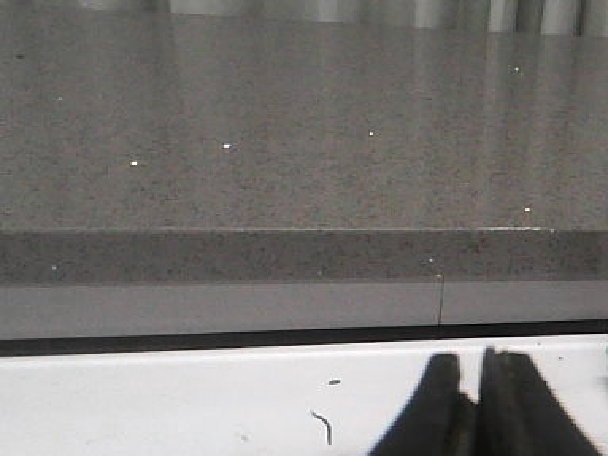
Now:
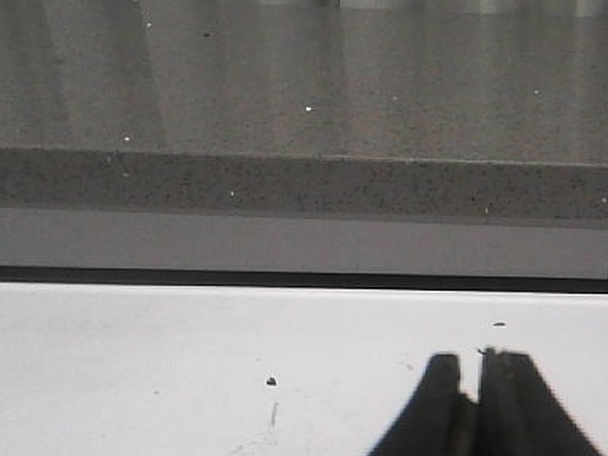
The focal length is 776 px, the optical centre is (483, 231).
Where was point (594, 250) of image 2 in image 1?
[424, 302]
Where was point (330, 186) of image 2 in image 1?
[159, 257]
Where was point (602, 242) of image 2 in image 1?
[431, 295]
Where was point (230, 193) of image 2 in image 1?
[52, 267]
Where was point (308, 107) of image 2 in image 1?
[134, 160]
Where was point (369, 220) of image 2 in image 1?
[201, 286]
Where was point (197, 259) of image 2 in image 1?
[19, 331]
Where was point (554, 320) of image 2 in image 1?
[387, 373]
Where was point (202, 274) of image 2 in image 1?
[25, 344]
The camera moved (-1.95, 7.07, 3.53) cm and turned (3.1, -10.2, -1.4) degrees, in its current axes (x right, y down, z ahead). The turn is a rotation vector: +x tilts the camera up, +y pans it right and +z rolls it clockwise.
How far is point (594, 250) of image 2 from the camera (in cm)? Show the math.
Match in image 1: (424, 302)
Lens distortion: small
Corrected for the turn = (424, 302) rotated by (-3.1, 10.2, 1.4) degrees = (560, 345)
Shift in y = 345 − 250 = 95 px
Pixels from centre = 345 − 231 = 114 px
Depth = (focal length × move down − pixels from centre × move ahead) ÷ shift = (776 × 7.07 − 114 × 3.53) ÷ 95 = (5486.32 − 402.42) ÷ 95 = 5083.9 ÷ 95 = 53.5 cm
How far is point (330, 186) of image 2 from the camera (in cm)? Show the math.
Match in image 1: (159, 257)
Lens distortion: small
Corrected for the turn = (159, 257) rotated by (-3.1, 10.2, 1.4) degrees = (310, 291)
Shift in y = 291 − 186 = 105 px
Pixels from centre = 291 − 231 = 60 px
Depth = (focal length × move down − pixels from centre × move ahead) ÷ shift = (776 × 7.07 − 60 × 3.53) ÷ 105 = (5486.32 − 211.8) ÷ 105 = 5274.52 ÷ 105 = 50.2 cm
